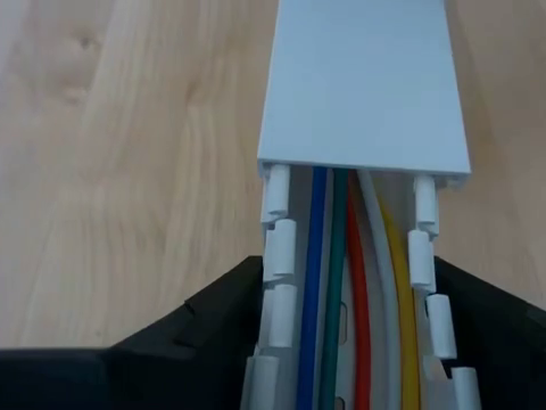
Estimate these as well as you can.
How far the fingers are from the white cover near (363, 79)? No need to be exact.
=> Approximately 5 centimetres.
